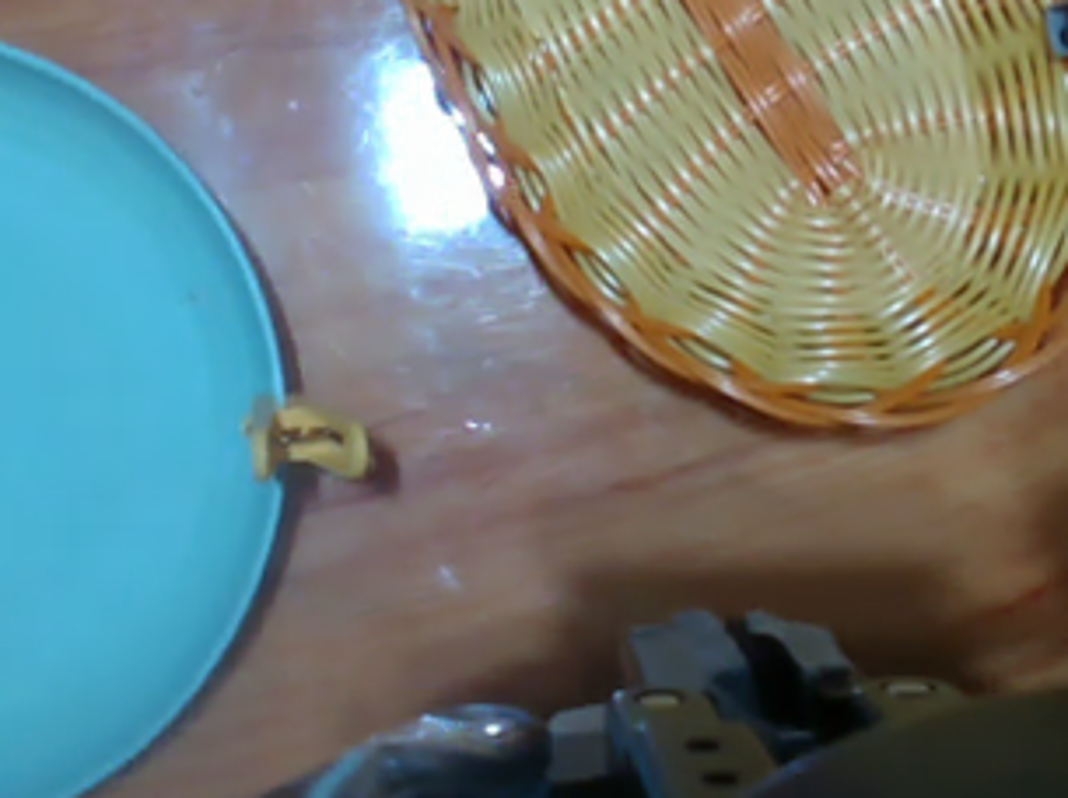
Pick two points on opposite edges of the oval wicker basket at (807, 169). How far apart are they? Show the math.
True span ≈ 14.7 cm
Edge pixels: (425, 47), (1048, 47)
Span in pixels = 1048 − 425 = 623 px
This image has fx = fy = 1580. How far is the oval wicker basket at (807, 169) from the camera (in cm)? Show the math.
Distance from the camera = focal length × true span / span in pixels = 1580 × 14.7 / 623 = 37.3 cm
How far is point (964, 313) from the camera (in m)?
0.380
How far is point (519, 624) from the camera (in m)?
0.404
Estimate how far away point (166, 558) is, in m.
0.402
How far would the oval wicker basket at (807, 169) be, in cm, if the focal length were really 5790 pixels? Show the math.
Distance from the camera = focal length × true span / span in pixels = 5790 × 14.7 / 623 = 136.6 cm
